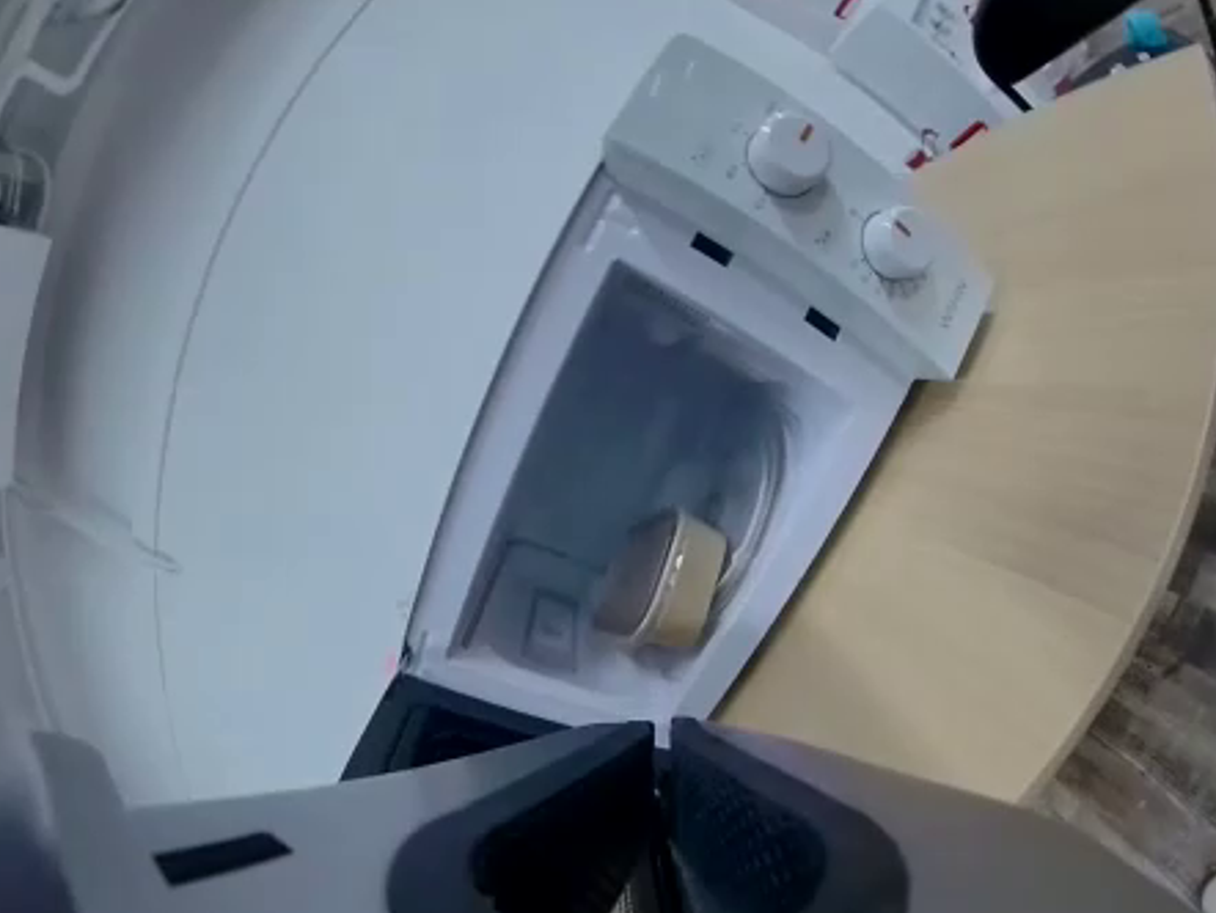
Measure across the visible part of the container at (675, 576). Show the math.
Actual size: about 10.7 cm
Edge pixels: (638, 650), (685, 512)
Size in pixels = sqrt((685 - 638)^2 + (650 - 512)^2) = 146 px
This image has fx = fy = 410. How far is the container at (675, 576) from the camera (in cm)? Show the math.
Distance from the camera = focal length * actual size / size in pixels = 410 * 10.7 / 146 = 30.0 cm
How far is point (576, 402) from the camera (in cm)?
46.1
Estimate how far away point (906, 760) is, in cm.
17.6
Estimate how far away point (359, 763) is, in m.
0.17
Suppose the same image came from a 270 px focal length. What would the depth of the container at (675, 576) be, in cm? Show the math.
Distance from the camera = focal length * actual size / size in pixels = 270 * 10.7 / 146 = 19.8 cm
